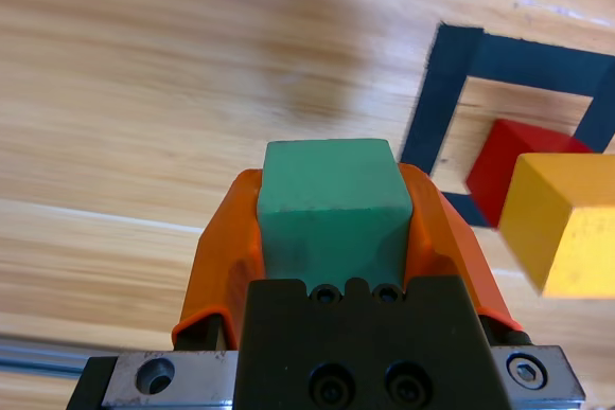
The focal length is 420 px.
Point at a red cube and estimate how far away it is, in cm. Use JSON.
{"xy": [492, 164], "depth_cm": 19.8}
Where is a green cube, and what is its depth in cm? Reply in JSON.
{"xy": [332, 210], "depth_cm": 11.5}
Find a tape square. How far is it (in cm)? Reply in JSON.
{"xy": [526, 70], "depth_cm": 19.0}
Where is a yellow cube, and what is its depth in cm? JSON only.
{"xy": [575, 220], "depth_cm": 13.3}
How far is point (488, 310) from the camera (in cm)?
8.4
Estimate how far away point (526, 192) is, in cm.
15.9
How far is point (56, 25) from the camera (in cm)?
18.1
